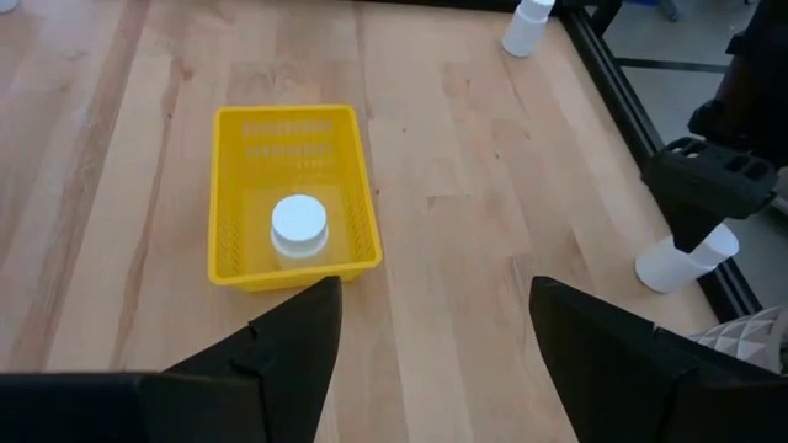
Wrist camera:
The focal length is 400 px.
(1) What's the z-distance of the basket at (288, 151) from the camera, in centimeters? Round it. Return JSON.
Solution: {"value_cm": 35}
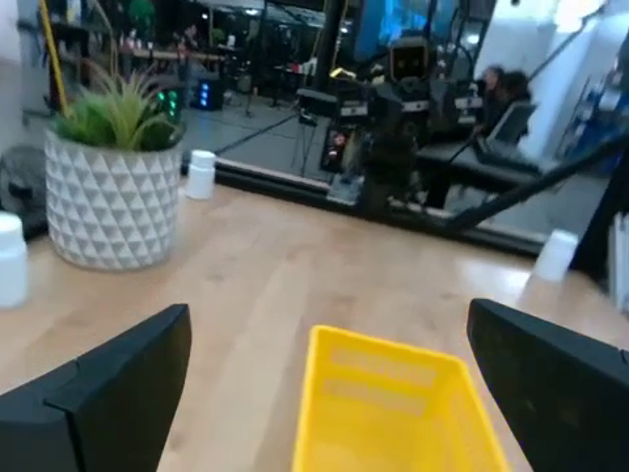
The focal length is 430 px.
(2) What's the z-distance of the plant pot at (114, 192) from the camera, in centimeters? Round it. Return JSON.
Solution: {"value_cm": 39}
